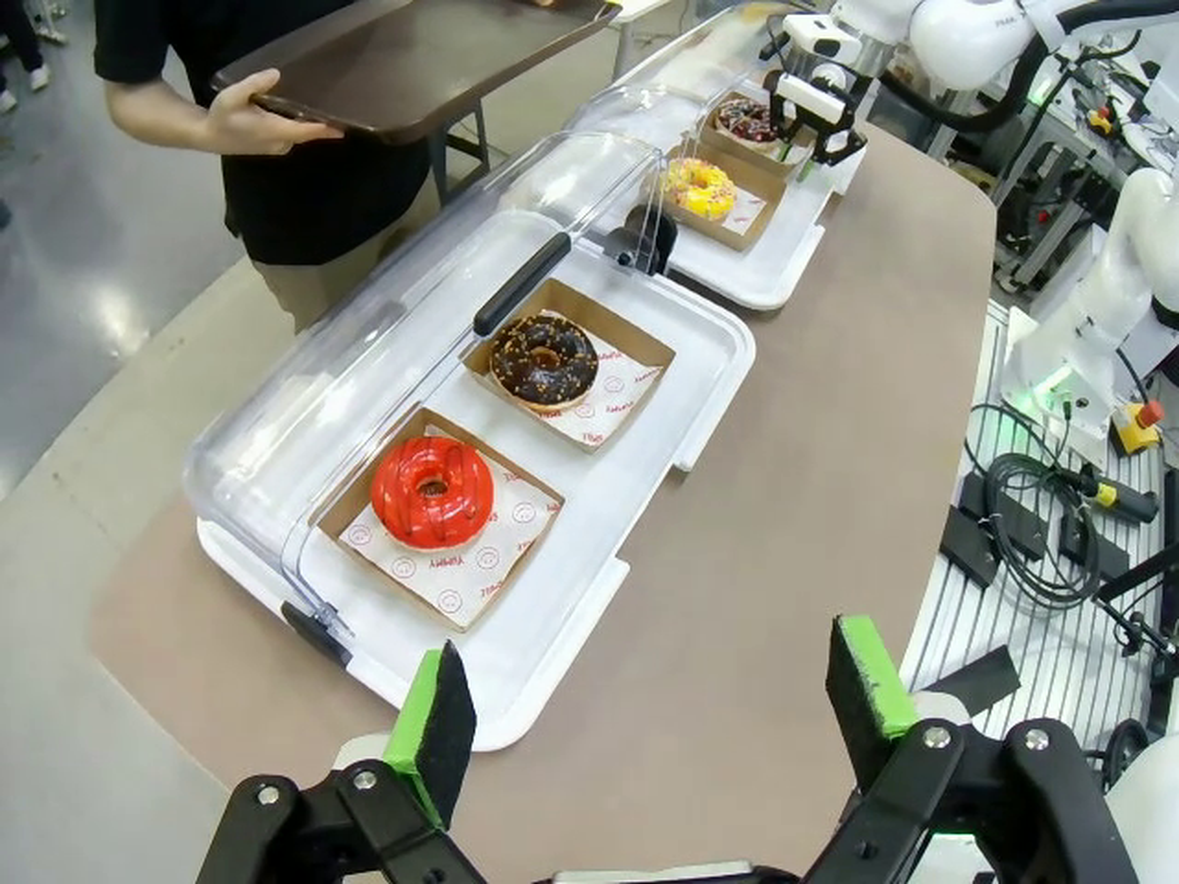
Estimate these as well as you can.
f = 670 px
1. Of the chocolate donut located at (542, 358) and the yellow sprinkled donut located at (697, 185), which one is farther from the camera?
Probably the yellow sprinkled donut.
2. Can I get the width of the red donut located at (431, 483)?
It measures about 9.1 centimeters.
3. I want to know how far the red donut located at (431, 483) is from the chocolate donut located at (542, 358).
Close to 14.9 centimeters.
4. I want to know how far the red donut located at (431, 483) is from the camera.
About 49.7 centimeters.
